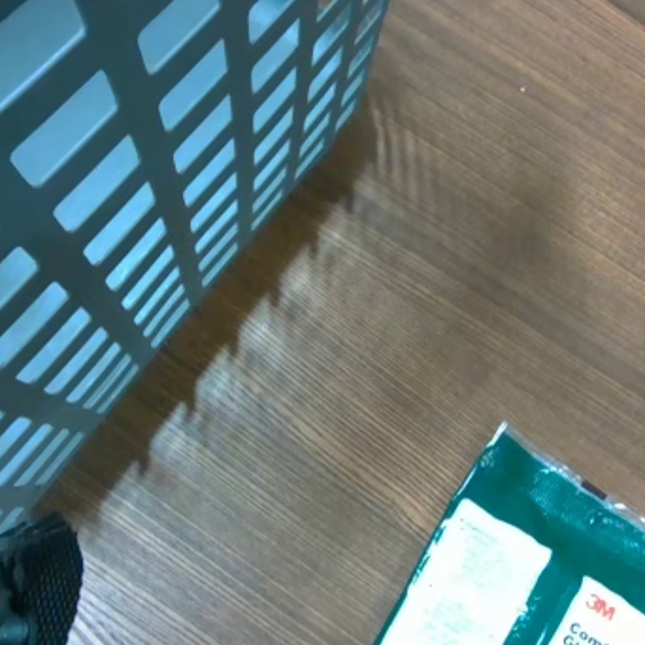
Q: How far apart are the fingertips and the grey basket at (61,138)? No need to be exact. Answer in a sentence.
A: Right now, the grey basket is 107 mm from the gripper tips.
